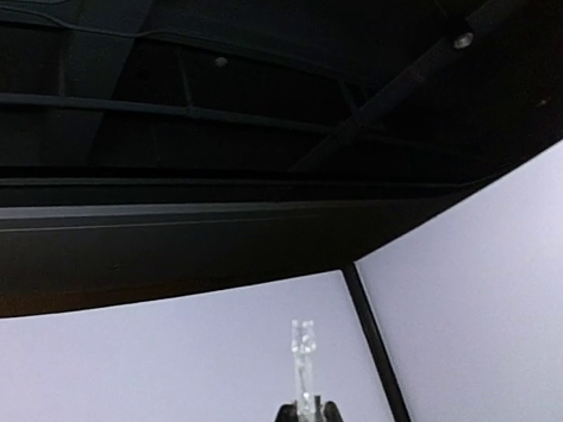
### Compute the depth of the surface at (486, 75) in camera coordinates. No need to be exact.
roughly 2.9 m

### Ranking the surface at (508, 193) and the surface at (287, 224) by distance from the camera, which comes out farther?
the surface at (287, 224)

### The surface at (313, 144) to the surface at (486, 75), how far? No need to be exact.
roughly 1.6 m

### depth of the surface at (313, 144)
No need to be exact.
roughly 3.6 m

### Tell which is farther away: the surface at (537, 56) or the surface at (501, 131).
the surface at (501, 131)

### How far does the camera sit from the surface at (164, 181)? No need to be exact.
roughly 2.6 m

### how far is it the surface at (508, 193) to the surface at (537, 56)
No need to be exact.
roughly 2.9 m

